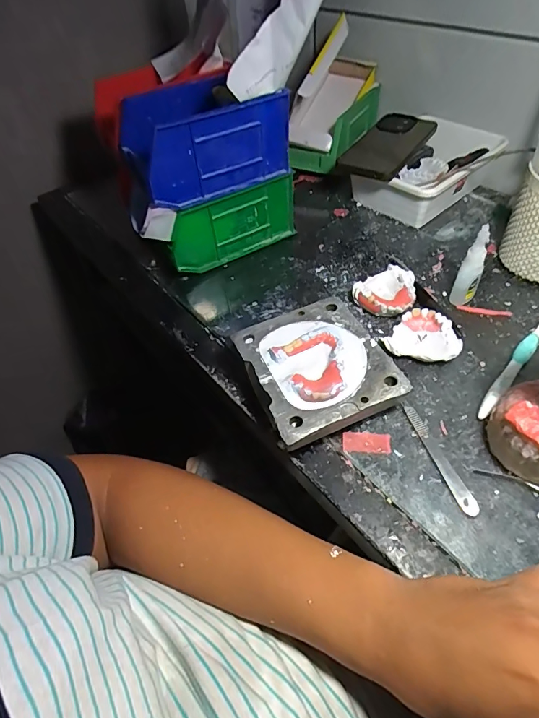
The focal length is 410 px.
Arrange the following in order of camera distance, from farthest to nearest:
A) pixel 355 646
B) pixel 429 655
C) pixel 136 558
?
1. pixel 136 558
2. pixel 355 646
3. pixel 429 655

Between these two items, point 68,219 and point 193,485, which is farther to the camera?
point 68,219

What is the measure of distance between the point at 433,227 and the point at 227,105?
29.9cm

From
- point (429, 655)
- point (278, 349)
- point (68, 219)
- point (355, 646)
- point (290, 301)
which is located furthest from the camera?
point (68, 219)

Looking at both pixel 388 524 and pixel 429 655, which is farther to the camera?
pixel 388 524

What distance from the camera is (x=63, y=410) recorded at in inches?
38.43

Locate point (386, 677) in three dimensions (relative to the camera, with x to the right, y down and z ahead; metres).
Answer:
(0.068, 0.187, 0.241)

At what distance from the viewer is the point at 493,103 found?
1.796ft

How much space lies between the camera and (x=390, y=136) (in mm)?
555

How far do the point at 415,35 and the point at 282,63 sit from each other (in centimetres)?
29.9

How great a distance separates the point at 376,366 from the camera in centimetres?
35.2

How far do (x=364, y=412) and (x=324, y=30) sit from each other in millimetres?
582

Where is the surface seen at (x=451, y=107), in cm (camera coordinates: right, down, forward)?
(26.1, -36.0, 58.8)

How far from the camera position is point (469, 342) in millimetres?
409

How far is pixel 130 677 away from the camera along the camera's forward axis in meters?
0.21

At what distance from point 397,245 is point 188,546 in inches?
16.32

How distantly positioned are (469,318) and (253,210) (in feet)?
0.89

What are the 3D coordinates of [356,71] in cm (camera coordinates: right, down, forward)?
(12.4, -41.2, 58.9)

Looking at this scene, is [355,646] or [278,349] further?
[278,349]

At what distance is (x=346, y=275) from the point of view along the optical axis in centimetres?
48.9

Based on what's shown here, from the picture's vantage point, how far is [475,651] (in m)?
0.21

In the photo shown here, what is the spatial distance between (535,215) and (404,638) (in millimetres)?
397

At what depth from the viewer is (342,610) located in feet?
0.83
